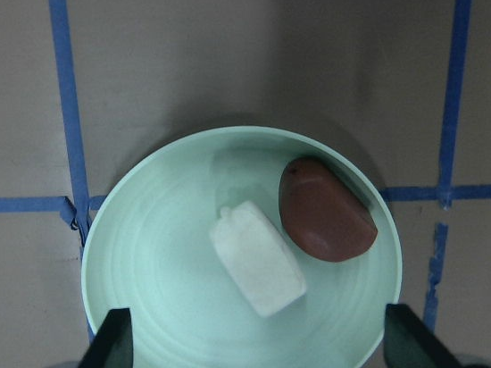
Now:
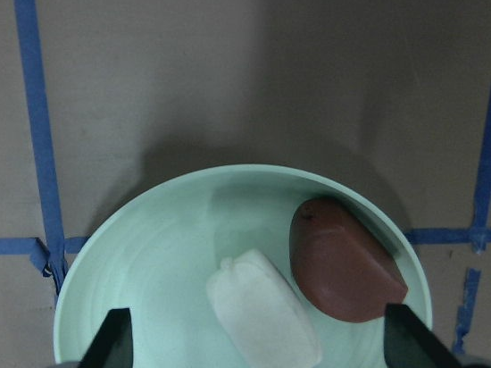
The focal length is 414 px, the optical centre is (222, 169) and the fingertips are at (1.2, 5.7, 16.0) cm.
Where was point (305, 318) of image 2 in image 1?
[291, 255]
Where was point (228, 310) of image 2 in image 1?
[227, 247]
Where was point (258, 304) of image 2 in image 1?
[251, 242]
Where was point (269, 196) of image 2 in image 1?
[262, 157]
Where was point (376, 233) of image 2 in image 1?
[353, 188]
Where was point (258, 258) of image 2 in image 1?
[251, 206]
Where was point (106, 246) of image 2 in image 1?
[124, 201]
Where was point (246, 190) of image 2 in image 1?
[243, 152]
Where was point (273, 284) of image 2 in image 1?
[264, 226]
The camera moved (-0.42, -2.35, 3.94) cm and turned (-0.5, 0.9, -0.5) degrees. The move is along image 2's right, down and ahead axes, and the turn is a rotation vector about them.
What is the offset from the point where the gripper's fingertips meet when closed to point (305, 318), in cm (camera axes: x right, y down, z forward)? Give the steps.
Same point in image 1: (291, 255)
Lens distortion: small
Corrected for the turn = (291, 255) rotated by (0.5, -0.9, 0.5) degrees = (283, 252)
Shift in y = 252 - 318 = -66 px
Pixels from centre = 252 - 169 = 83 px
Depth = (focal length * move down - pixels from centre * move ahead) / shift = (414 * (-2.35) - 83 * 3.94) / (-66) = (-972.9 - 327.02) / (-66) = -1299.92 / (-66) = 19.7 cm
Right of the camera = (x - centre x) * depth / focal length = (305 - 222) * 19.7 / 414 = 3.9 cm
Down from the camera = (y - centre y) * depth / focal length = (318 - 169) * 19.7 / 414 = 7.1 cm
From the fingertips = (right, down, depth) - fingertips = (3.9, 7.1, 19.7) - (1.2, 5.7, 16.0) = (2.7, 1.4, 3.7) cm
Between the fingers? no
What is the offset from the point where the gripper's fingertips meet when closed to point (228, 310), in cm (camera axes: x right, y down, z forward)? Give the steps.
Same point in image 1: (227, 247)
Lens distortion: small
Corrected for the turn = (227, 247) rotated by (0.5, -0.9, 0.5) degrees = (220, 243)
Shift in y = 243 - 310 = -67 px
Pixels from centre = 243 - 169 = 74 px
Depth = (focal length * move down - pixels from centre * move ahead) / shift = (414 * (-2.35) - 74 * 3.94) / (-67) = (-972.9 - 291.56) / (-67) = -1264.46 / (-67) = 18.9 cm
Right of the camera = (x - centre x) * depth / focal length = (228 - 222) * 18.9 / 414 = 0.3 cm
Down from the camera = (y - centre y) * depth / focal length = (310 - 169) * 18.9 / 414 = 6.4 cm
From the fingertips = (right, down, depth) - fingertips = (0.3, 6.4, 18.9) - (1.2, 5.7, 16.0) = (-0.9, 0.7, 2.9) cm
Between the fingers? no
